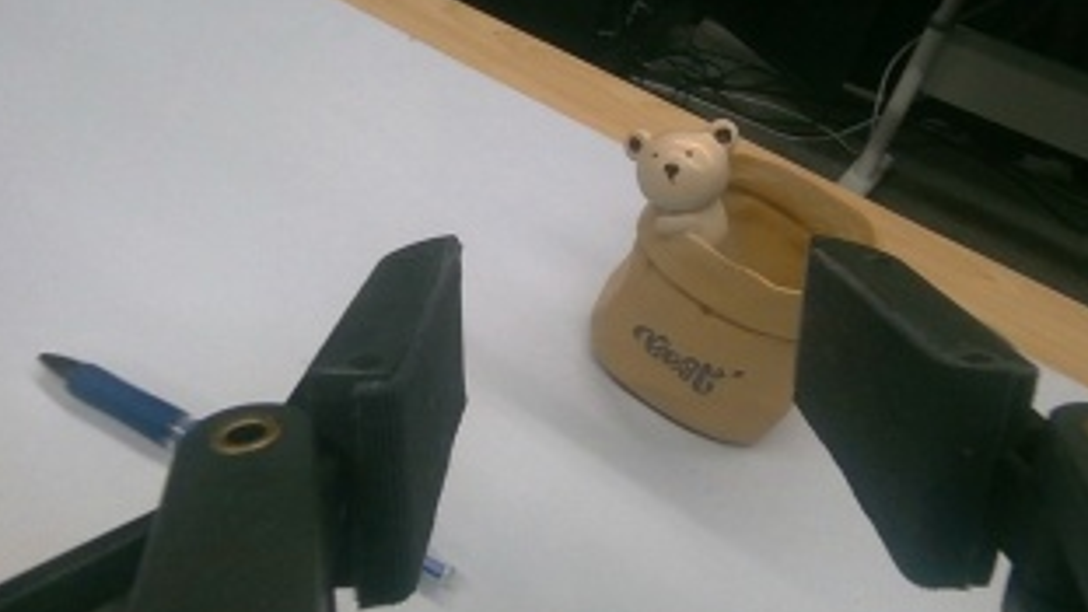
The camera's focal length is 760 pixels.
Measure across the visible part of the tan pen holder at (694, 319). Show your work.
Physical size ≈ 9.4 cm
Edge pixels: (665, 411), (784, 173)
Size in pixels = √((784 - 665)² + (411 - 173)²) = 266 px
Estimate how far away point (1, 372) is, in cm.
24.3
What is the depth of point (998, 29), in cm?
167.7
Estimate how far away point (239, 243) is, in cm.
30.6
